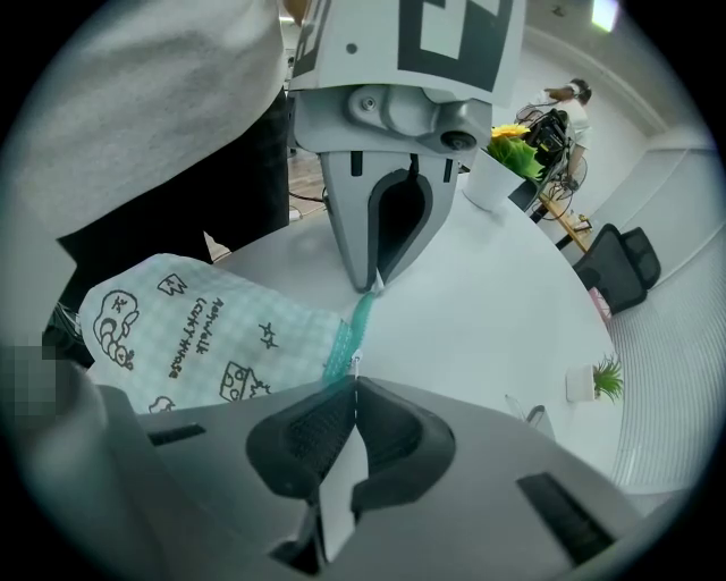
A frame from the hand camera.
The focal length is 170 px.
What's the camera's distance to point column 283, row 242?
about 16.1 cm

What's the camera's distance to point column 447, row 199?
about 10.8 cm

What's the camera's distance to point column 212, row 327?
about 7.5 cm

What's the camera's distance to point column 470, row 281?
about 18.2 cm

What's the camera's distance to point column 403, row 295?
about 15.7 cm

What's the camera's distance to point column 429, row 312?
about 15.2 cm

